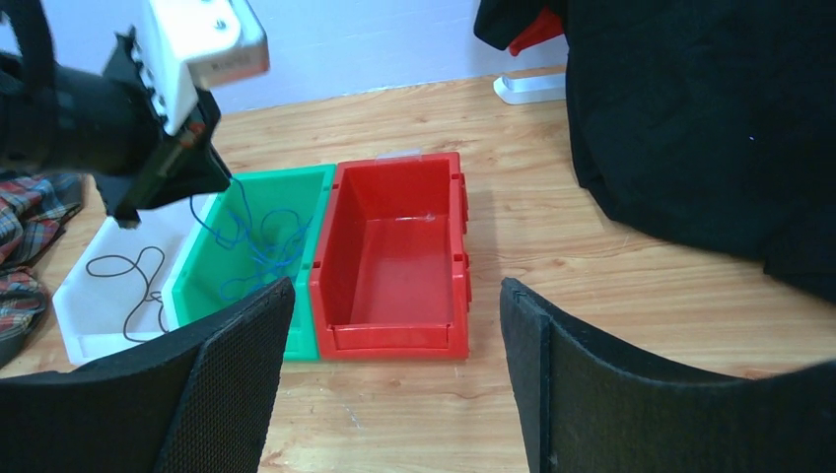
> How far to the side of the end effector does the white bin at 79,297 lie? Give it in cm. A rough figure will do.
30 centimeters to the left
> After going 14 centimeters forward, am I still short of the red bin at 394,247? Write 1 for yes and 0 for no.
1
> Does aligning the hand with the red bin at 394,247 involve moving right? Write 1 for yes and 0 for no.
0
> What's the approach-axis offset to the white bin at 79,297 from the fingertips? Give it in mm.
Approximately 123 millimeters
